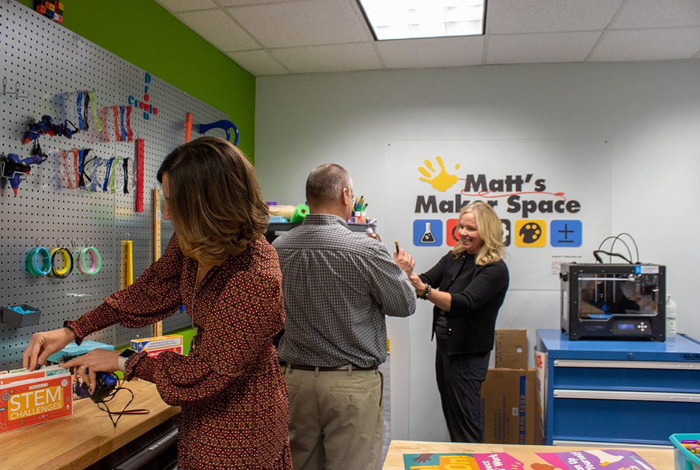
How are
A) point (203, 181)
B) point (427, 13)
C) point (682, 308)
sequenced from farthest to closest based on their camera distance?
point (682, 308), point (427, 13), point (203, 181)

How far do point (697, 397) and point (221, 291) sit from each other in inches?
107

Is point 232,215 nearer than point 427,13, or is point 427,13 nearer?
point 232,215

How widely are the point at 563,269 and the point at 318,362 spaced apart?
1849mm

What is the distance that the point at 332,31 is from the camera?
2869 millimetres

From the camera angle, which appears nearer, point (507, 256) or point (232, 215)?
point (232, 215)

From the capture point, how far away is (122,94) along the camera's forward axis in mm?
2154

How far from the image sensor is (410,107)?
3533 mm

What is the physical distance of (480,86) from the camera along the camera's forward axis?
345 centimetres

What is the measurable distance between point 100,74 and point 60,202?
580mm

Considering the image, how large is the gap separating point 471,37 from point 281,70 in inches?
54.9

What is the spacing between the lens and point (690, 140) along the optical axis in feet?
10.6

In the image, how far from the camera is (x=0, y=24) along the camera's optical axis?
156 centimetres

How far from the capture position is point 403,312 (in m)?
1.89

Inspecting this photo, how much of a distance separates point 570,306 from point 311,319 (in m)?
1.75

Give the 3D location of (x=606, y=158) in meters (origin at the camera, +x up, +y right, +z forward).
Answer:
(0.52, 1.74, 3.32)

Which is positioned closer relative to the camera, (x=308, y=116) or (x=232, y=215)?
(x=232, y=215)

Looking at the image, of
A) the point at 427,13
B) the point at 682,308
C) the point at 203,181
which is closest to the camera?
the point at 203,181

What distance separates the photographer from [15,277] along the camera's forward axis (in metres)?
1.64

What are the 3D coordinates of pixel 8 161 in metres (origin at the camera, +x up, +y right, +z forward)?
(0.24, -1.09, 1.57)

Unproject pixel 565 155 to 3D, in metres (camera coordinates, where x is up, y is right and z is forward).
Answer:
(0.54, 1.48, 3.37)

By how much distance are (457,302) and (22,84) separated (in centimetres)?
196

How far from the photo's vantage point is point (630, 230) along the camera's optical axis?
329 centimetres
